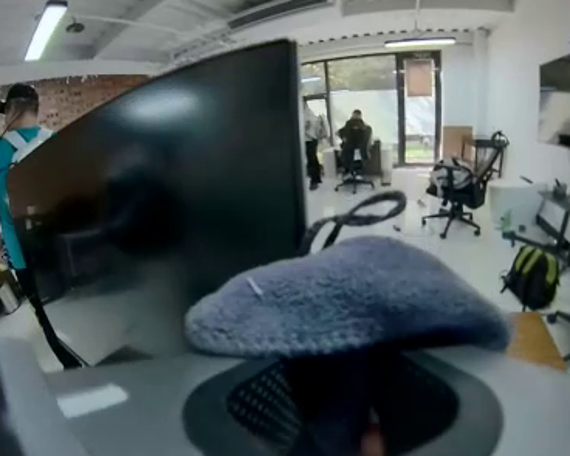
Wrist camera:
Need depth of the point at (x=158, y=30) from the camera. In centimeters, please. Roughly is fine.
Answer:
Approximately 270 centimeters
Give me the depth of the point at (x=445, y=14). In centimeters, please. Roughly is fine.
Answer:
Approximately 220 centimeters
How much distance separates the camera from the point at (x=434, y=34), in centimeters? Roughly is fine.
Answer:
Approximately 301 centimeters
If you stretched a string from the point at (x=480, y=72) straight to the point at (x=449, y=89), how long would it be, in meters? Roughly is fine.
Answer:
Approximately 0.73 meters
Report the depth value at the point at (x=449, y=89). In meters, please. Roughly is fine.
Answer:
Approximately 3.35 meters
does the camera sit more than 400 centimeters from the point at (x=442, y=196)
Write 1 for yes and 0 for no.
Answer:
0
